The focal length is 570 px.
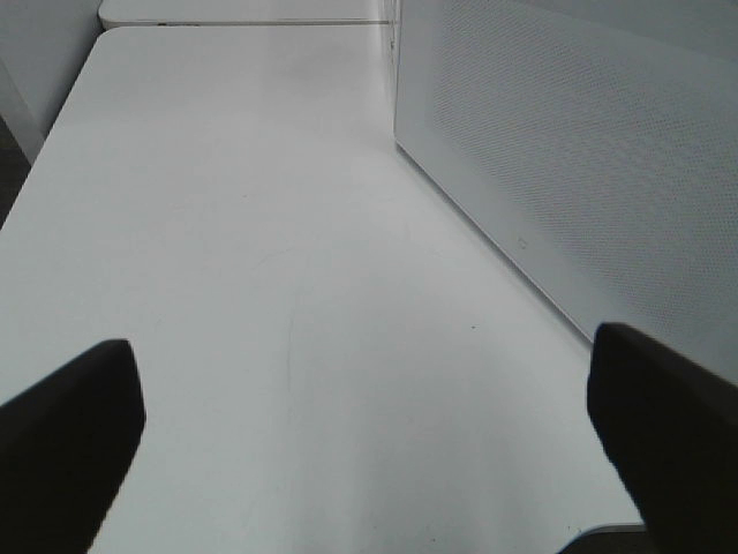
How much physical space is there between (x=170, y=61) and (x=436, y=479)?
53.2 cm

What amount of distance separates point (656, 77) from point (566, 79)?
5.9 cm

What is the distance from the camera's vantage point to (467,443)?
0.36 metres

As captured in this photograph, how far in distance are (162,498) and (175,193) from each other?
0.27 metres

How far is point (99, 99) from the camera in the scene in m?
0.60

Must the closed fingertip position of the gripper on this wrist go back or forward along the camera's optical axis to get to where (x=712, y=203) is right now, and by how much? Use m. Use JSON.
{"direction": "forward", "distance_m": 0.159}

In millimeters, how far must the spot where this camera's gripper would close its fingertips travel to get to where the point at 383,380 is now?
279

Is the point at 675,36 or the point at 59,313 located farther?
the point at 59,313

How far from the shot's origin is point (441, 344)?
1.351ft

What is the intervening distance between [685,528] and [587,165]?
0.917ft

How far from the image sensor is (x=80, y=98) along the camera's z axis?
600mm

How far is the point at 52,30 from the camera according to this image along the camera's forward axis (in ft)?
1.94

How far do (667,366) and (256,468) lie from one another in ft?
1.00

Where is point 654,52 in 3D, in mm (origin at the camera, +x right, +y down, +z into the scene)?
(138, -96, 276)

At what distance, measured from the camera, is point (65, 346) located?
40.9 centimetres

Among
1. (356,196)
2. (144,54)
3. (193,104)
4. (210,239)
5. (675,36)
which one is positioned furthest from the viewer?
(144,54)

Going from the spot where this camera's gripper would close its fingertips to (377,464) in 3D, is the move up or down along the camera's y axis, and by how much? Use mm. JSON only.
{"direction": "down", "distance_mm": 100}

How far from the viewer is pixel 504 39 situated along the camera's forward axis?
363 millimetres

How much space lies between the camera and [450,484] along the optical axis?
1.143 feet

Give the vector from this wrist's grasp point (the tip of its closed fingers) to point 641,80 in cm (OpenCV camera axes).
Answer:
(13.8, -11.8, 16.8)

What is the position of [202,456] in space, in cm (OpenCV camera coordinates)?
(-10.3, 12.8, 35.9)

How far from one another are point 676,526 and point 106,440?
101 mm

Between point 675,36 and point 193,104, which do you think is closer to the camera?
point 675,36

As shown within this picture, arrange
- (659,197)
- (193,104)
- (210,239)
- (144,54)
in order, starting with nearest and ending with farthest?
1. (659,197)
2. (210,239)
3. (193,104)
4. (144,54)

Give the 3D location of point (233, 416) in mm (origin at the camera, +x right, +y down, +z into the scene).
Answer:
(-88, 108, 376)

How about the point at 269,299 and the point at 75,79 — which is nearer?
the point at 269,299

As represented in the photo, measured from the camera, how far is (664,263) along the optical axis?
319mm
